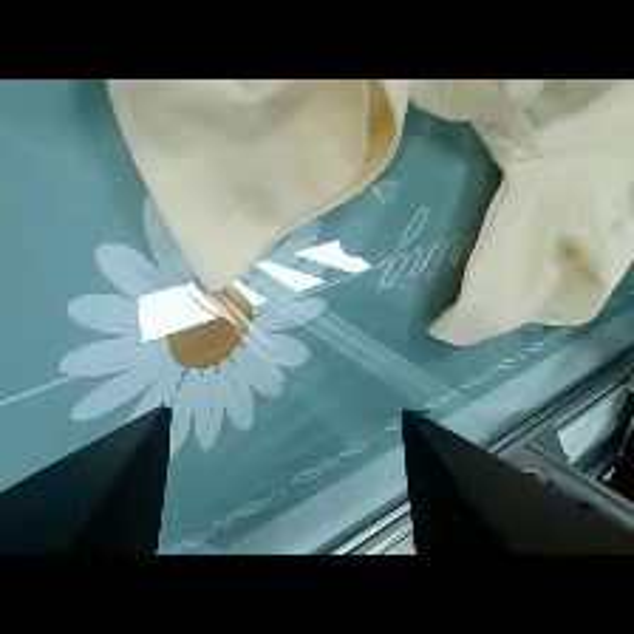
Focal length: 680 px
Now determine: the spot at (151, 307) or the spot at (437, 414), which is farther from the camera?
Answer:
the spot at (437, 414)
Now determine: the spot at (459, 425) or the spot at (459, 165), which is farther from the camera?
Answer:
the spot at (459, 425)
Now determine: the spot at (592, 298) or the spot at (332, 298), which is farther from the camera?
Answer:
the spot at (592, 298)
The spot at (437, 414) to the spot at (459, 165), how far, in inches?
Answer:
6.1 inches
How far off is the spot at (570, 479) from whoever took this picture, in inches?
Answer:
18.4 inches
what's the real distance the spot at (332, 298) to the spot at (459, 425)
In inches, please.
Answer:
7.0 inches
